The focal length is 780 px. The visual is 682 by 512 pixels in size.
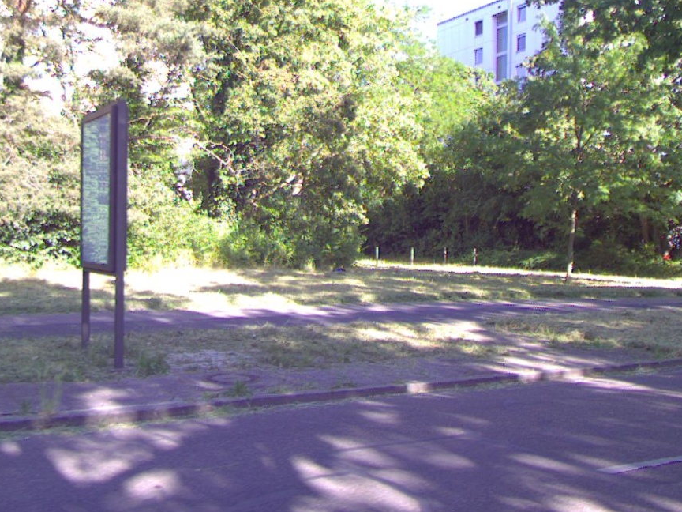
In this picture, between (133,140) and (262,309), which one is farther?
(133,140)

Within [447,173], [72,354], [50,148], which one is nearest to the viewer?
[72,354]

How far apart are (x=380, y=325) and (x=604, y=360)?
10.7ft

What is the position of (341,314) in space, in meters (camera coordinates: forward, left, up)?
(14.26, 0.03, -1.03)

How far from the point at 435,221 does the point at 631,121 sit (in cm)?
2678

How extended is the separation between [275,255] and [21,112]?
36.5 ft

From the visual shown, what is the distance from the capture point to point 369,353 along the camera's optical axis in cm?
1044

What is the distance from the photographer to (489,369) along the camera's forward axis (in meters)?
9.84

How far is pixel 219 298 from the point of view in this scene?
15.9 meters

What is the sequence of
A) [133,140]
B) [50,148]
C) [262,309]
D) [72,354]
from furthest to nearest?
1. [133,140]
2. [50,148]
3. [262,309]
4. [72,354]

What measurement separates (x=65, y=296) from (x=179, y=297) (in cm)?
231

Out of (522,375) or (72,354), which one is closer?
(72,354)

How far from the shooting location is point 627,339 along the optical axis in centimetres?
1256

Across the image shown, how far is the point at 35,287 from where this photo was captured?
53.0ft

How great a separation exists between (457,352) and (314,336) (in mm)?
2013

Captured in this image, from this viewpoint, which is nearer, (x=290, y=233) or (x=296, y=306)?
(x=296, y=306)

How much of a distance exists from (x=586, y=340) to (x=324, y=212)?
20.6 m

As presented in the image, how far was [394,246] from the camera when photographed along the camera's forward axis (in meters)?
51.7

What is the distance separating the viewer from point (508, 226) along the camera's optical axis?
43.5 m

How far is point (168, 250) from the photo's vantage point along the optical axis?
22.2m

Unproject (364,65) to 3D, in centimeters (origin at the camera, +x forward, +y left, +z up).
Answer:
(3879, -110, 912)

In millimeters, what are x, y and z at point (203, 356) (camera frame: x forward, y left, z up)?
(9592, 1719, -1203)

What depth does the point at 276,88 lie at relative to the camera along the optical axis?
94.8 feet
